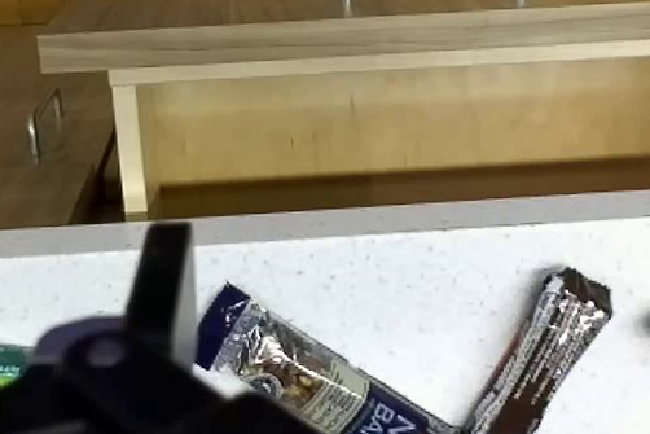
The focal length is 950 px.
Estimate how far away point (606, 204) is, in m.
0.49
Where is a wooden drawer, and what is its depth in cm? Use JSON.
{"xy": [457, 17], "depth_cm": 47.7}
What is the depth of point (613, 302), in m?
0.48
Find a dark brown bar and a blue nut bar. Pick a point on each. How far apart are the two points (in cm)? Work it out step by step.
Dark brown bar: pixel (532, 362), depth ~ 46.1 cm
Blue nut bar: pixel (328, 381), depth ~ 47.2 cm
Difference in the image plane ~ 10.0 cm
Depth difference = 47.2 - 46.1 = 1.1 cm
Distance = sqrt(difference in the image plane**2 + depth difference**2) = sqrt(10.0**2 + 1.1**2) = 10.1 cm
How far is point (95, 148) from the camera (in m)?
0.71
